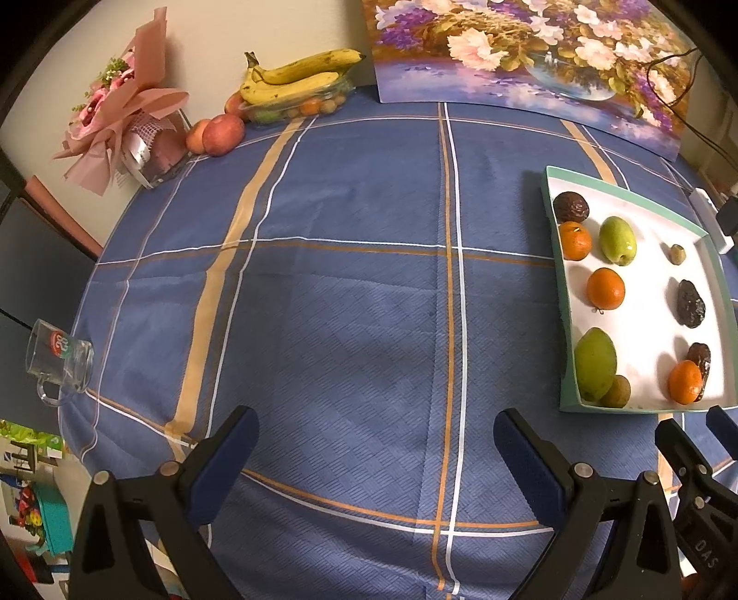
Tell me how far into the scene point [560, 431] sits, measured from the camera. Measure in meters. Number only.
0.160
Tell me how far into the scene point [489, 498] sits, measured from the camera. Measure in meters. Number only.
0.153
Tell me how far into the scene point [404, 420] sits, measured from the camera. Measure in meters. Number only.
0.184
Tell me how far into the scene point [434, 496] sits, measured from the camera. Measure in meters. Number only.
0.160
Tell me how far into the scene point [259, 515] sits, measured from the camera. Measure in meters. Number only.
0.168
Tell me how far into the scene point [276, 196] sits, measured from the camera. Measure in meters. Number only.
0.284
